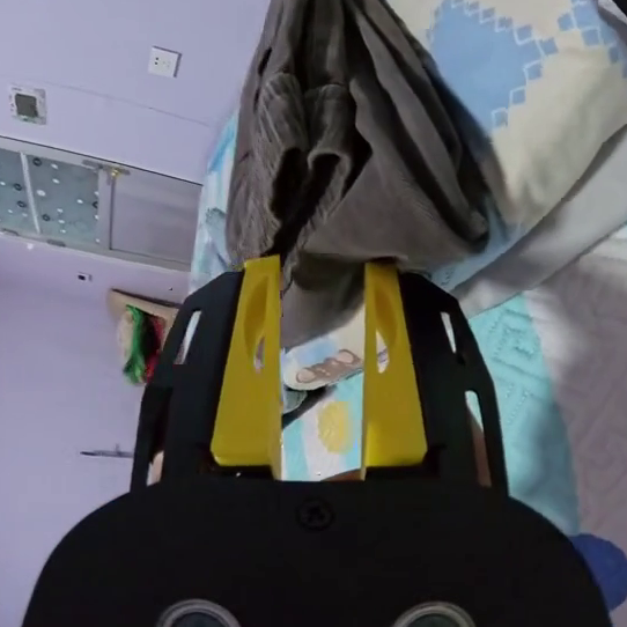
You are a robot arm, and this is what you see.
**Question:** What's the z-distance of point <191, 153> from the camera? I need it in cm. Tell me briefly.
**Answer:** The depth is 134 cm.

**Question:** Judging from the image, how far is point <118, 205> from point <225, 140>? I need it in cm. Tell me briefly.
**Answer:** Somewhere around 93 cm.

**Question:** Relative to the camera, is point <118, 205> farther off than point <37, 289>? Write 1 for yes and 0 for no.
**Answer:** 0

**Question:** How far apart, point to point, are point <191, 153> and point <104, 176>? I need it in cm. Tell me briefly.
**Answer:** Best guess: 52 cm.

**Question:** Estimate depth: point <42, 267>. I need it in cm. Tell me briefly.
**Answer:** Estimated at 199 cm.

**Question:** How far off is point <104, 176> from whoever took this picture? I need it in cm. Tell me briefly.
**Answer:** Close to 139 cm.

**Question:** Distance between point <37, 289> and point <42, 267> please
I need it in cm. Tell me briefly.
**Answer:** Somewhere around 38 cm.

